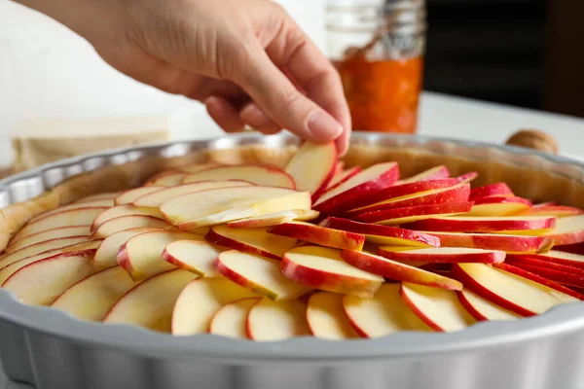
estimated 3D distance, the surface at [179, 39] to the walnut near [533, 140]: 0.26 meters
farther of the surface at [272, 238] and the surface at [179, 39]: the surface at [179, 39]
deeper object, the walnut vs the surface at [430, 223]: the walnut
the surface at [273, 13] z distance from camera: 0.73 meters
